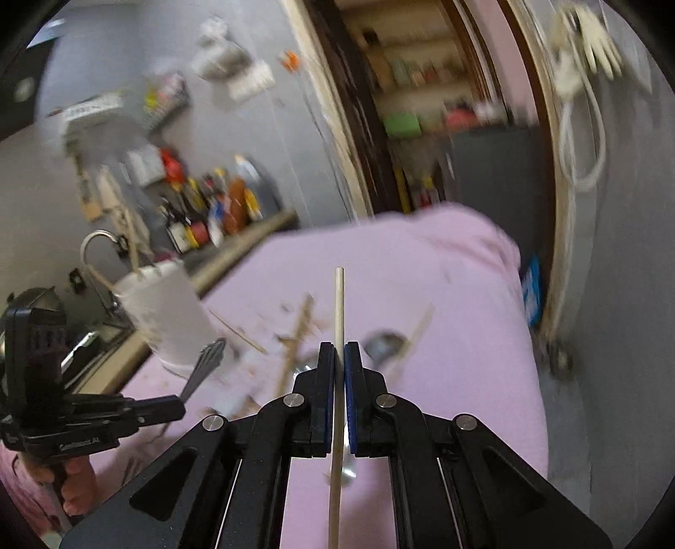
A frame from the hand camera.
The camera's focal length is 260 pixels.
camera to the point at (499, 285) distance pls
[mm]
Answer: 245 mm
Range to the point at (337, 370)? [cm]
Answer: 11.6 cm
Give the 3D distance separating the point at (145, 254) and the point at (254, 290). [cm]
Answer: 72.6 cm
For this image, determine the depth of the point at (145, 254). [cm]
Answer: 80.9 cm
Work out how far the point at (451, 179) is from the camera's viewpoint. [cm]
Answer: 110.4 cm
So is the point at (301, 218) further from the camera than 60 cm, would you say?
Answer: Yes
